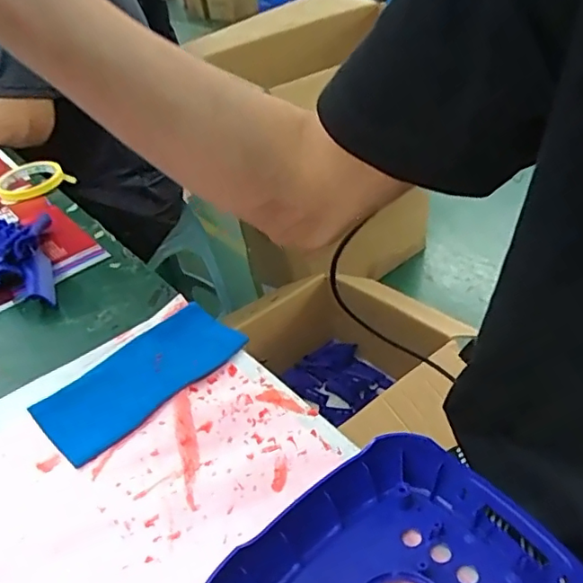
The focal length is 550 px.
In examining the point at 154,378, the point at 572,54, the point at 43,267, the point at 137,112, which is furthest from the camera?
the point at 43,267

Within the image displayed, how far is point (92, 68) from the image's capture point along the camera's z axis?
0.28m

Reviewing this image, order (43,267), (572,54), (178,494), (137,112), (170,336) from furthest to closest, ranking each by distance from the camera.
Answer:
(43,267)
(170,336)
(178,494)
(137,112)
(572,54)

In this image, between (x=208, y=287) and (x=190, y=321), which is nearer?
(x=190, y=321)

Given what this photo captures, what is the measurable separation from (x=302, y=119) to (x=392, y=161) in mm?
72

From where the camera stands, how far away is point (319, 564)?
30.0cm

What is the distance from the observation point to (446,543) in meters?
0.30

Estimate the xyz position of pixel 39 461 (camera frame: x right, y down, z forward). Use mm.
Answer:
(-191, 131, 395)

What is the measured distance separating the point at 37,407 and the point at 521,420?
1.196ft

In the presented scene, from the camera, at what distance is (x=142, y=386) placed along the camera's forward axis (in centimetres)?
43.3

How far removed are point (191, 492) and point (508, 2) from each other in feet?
1.02

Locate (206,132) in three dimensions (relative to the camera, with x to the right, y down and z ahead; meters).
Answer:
(-0.047, -0.083, 0.320)

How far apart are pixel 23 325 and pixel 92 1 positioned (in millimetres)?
366

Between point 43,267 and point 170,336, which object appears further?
point 43,267

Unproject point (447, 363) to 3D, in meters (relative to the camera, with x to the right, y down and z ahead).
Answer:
(0.299, 0.147, 1.045)

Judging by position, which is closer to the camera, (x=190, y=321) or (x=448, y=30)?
(x=448, y=30)

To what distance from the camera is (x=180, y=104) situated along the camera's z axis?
30.8 centimetres

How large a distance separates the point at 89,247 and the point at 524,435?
20.07 inches

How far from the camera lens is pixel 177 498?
0.35 m

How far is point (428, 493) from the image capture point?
328 millimetres

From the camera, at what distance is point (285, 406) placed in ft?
1.34

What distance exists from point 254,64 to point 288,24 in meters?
0.15

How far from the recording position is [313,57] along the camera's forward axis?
1.59 m
